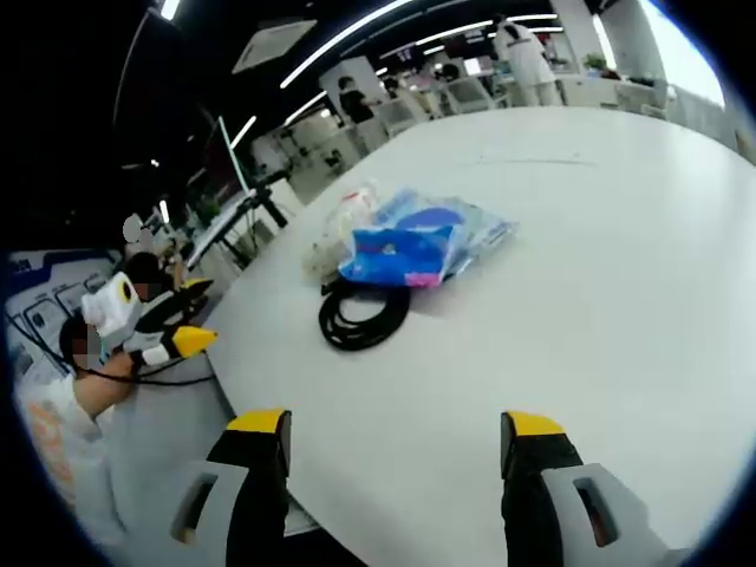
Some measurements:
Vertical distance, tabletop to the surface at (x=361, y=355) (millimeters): 0
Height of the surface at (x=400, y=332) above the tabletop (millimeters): 0
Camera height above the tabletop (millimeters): 179
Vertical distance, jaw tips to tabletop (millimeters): 56
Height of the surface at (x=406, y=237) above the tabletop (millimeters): 38
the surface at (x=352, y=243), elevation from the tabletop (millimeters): 47
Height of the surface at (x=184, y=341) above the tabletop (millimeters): 117
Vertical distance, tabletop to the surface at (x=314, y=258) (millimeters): 49
